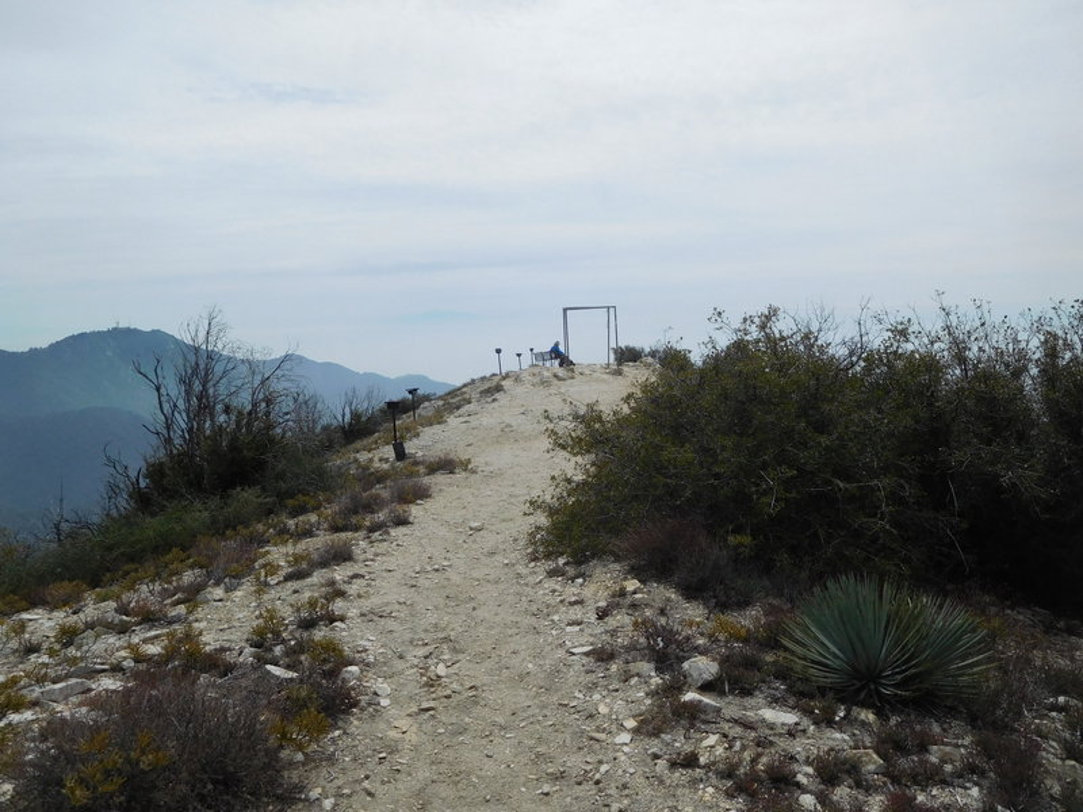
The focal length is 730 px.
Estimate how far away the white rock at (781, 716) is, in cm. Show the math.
Edges: (757, 712), (799, 722)
Actual size ~ 30.1 cm
Apparent size = sqrt((799 - 757)**2 + (722 - 712)**2) = 43 px
Depth = focal length * actual size / apparent size = 730 * 30.1 / 43 = 511.0 cm
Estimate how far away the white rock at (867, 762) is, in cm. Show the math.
Edges: (852, 749), (879, 774)
Actual size ~ 22.5 cm
Apparent size = sqrt((879 - 852)**2 + (774 - 749)**2) = 37 px
Depth = focal length * actual size / apparent size = 730 * 22.5 / 37 = 443.9 cm
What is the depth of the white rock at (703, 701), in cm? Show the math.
Edges: (682, 695), (721, 708)
Actual size ~ 29.1 cm
Apparent size = sqrt((721 - 682)**2 + (708 - 695)**2) = 41 px
Depth = focal length * actual size / apparent size = 730 * 29.1 / 41 = 518.1 cm
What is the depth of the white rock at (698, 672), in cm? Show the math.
Edges: (682, 672), (720, 672)
Actual size ~ 29.2 cm
Apparent size = 720 - 682 = 38 px
Depth = focal length * actual size / apparent size = 730 * 29.2 / 38 = 560.9 cm
